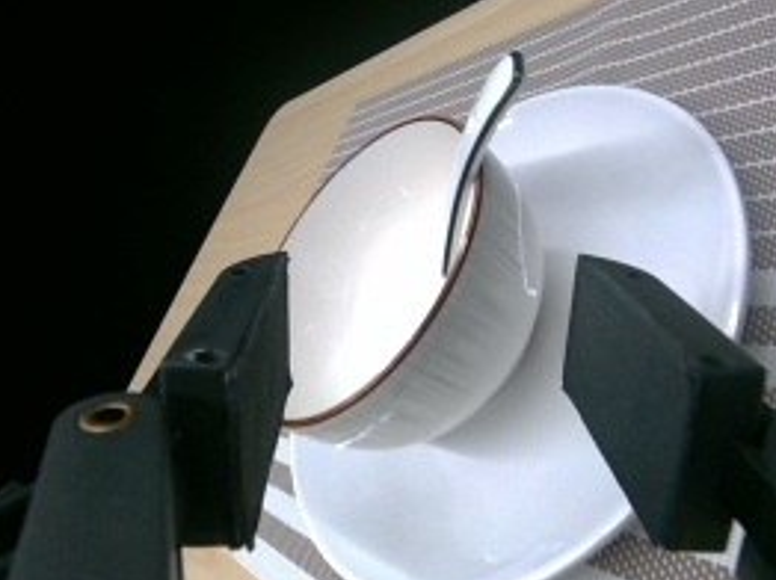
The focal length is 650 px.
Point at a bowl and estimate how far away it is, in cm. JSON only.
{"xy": [392, 365], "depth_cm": 16.9}
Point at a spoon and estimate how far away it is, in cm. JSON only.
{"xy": [499, 84], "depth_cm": 16.8}
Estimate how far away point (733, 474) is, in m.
0.070
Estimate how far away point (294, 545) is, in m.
0.274
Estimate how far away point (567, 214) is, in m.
0.246
